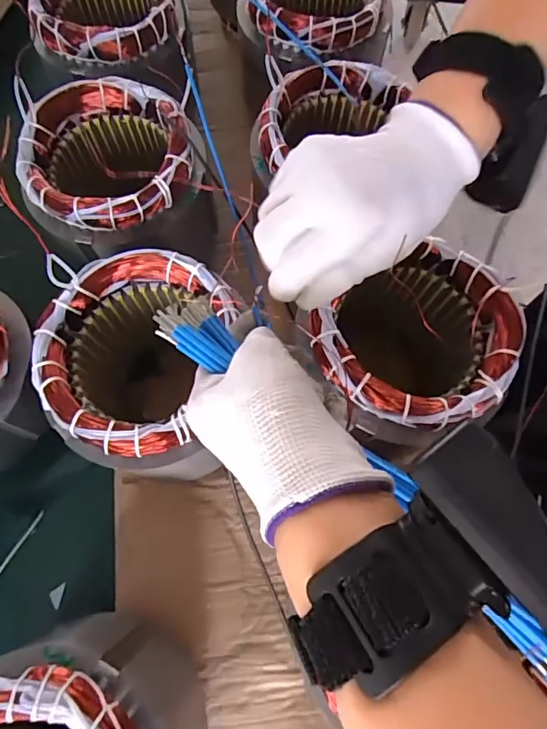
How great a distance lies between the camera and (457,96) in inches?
9.51

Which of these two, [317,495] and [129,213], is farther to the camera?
[129,213]

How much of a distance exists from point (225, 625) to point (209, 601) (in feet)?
0.07

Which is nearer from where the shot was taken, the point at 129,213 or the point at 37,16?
the point at 129,213

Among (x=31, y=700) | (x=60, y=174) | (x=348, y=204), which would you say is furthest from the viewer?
(x=60, y=174)

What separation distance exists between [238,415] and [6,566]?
347 millimetres

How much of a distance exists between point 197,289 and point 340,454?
18.8 centimetres

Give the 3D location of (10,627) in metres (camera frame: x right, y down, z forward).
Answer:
(-0.216, 0.210, 0.430)

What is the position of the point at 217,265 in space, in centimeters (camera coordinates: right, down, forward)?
(-6.0, -11.1, 51.1)

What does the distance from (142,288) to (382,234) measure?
0.20 meters

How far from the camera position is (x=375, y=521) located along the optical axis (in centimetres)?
18.5

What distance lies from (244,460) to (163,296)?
0.668 ft

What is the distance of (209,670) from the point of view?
1.371 ft

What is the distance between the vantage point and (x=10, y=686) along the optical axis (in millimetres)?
274

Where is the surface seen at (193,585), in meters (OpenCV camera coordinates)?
(-0.067, 0.177, 0.432)

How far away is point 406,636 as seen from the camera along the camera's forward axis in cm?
15.5

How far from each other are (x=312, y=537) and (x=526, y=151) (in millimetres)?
238

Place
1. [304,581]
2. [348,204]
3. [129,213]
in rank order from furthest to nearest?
1. [129,213]
2. [348,204]
3. [304,581]

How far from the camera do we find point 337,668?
0.16 m

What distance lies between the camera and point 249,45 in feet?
1.50

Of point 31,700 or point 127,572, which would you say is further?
point 127,572

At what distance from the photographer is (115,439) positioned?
301 mm

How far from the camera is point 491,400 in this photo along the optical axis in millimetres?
317
